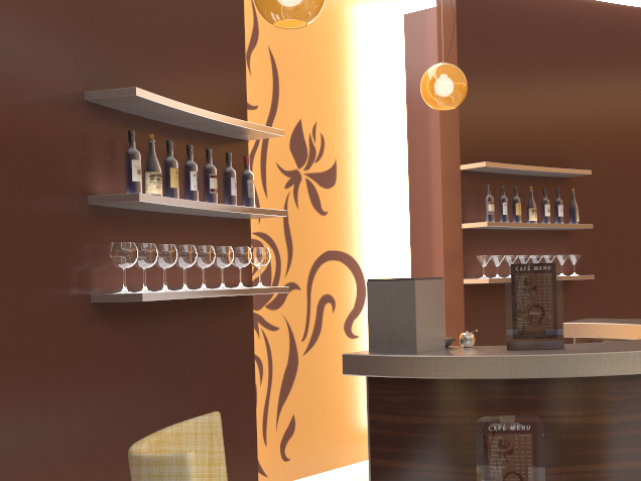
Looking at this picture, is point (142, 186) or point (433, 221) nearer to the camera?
point (142, 186)

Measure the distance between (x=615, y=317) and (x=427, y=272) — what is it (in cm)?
170

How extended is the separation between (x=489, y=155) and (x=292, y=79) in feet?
5.44

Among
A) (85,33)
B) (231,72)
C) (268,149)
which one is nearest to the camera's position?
(85,33)

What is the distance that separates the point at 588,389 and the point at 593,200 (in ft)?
13.7

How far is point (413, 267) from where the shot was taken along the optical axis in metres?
8.01

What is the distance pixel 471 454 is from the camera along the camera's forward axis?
382 cm

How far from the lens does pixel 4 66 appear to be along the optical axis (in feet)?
11.2

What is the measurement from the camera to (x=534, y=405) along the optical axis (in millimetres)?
3762

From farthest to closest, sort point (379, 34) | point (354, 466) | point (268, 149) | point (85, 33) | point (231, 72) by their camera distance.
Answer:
point (379, 34)
point (354, 466)
point (268, 149)
point (231, 72)
point (85, 33)

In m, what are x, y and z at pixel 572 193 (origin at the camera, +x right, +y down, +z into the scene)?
(2.10, -0.40, 7.35)

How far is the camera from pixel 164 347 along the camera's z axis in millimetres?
4425

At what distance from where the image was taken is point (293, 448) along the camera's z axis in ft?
21.0

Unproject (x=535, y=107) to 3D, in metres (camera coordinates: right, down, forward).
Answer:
(1.78, -1.10, 7.34)

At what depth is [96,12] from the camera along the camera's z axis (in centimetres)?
406

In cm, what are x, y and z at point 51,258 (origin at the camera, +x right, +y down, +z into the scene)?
(-107, 8, 365)

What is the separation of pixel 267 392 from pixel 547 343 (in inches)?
108

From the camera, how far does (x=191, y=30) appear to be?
4771mm

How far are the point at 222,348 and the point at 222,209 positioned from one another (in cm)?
83

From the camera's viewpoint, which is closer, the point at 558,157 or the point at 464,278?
the point at 464,278

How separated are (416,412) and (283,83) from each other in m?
3.27

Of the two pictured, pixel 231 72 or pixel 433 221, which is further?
pixel 433 221

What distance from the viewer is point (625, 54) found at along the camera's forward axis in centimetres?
787
